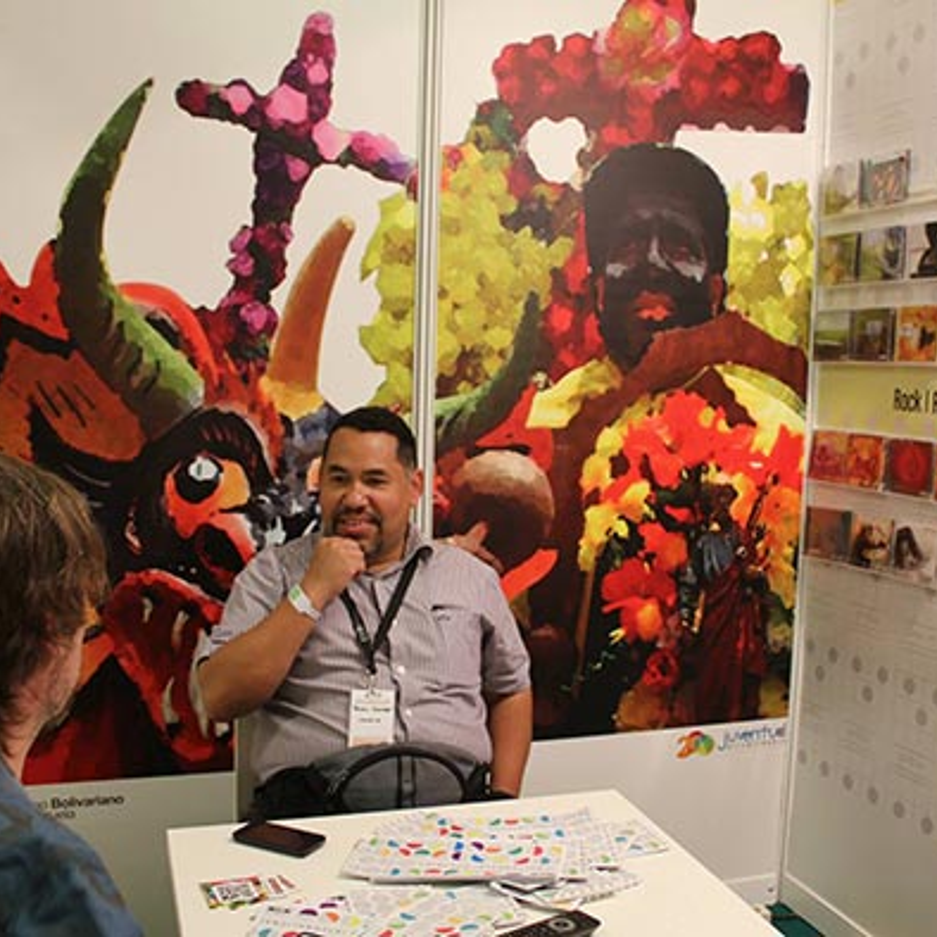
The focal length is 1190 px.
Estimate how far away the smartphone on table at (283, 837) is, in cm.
193.9
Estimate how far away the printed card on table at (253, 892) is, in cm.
175.6
